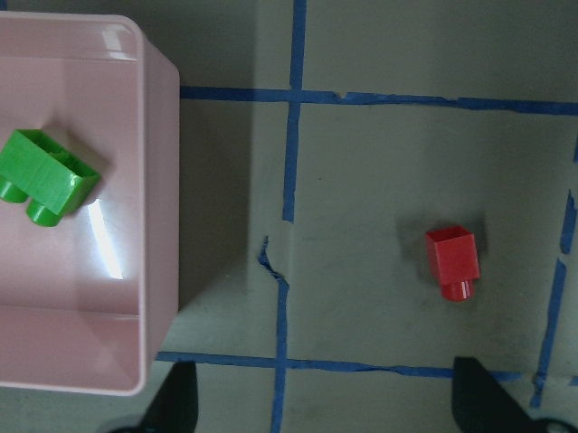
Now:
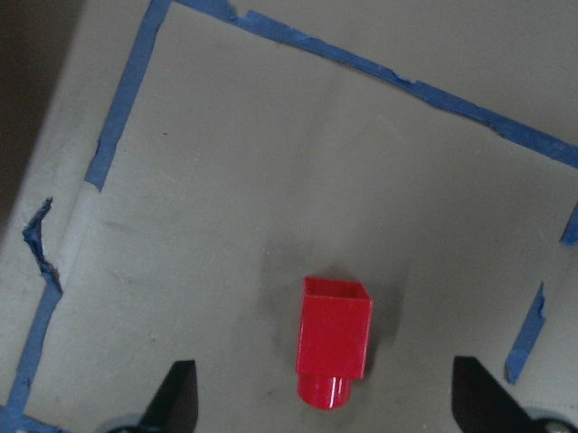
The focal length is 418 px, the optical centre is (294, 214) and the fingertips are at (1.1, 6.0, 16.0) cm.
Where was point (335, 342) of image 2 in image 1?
[459, 263]
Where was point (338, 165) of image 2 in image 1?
[425, 162]
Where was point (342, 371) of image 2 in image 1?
[466, 276]
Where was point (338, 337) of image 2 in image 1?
[459, 259]
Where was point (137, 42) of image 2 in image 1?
[288, 132]
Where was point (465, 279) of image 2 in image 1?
[521, 203]
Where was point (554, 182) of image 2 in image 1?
[559, 128]
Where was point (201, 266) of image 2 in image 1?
[362, 246]
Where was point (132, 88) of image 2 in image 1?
[293, 159]
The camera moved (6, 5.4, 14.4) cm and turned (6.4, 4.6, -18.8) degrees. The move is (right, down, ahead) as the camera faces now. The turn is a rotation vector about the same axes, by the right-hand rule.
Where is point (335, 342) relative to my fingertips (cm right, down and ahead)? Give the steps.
Same point in image 1: (459, 263)
Lens distortion: small
Corrected for the turn = (459, 263) rotated by (-6.4, -4.6, 18.8) degrees = (394, 354)
Disparity in x = 394 - 335 = 59 px
Pixels from centre = 394 - 294 = 100 px
Depth = (focal length × move right - pixels from centre × move ahead) / disparity = (418 × 6 - 100 × 14.4) / 59 = (2508 - 1440) / 59 = 1068 / 59 = 18.1 cm
Right of the camera = (x - centre x) × depth / focal length = (335 - 294) × 18.1 / 418 = 1.8 cm
Down from the camera = (y - centre y) × depth / focal length = (342 - 214) × 18.1 / 418 = 5.5 cm
From the fingertips = (right, down, depth) - fingertips = (1.8, 5.5, 18.1) - (1.1, 6.0, 16.0) = (0.7, -0.5, 2.1) cm
Would closing now pinch that exact spot? no
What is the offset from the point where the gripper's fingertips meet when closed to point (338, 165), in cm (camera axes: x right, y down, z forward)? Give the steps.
Same point in image 1: (425, 162)
Lens distortion: small
Corrected for the turn = (425, 162) rotated by (-6.4, -4.6, 18.8) degrees = (391, 247)
Disparity in y = 247 - 165 = 82 px
Pixels from centre = 247 - 214 = 33 px
Depth = (focal length × move down - pixels from centre × move ahead) / disparity = (418 × 5.4 - 33 × 14.4) / 82 = (2257.2 - 475.2) / 82 = 1782 / 82 = 21.7 cm
Right of the camera = (x - centre x) × depth / focal length = (338 - 294) × 21.7 / 418 = 2.3 cm
Down from the camera = (y - centre y) × depth / focal length = (165 - 214) × 21.7 / 418 = -2.5 cm
From the fingertips = (right, down, depth) - fingertips = (2.3, -2.5, 21.7) - (1.1, 6.0, 16.0) = (1.2, -8.5, 5.7) cm
Would closing now pinch that exact spot? no
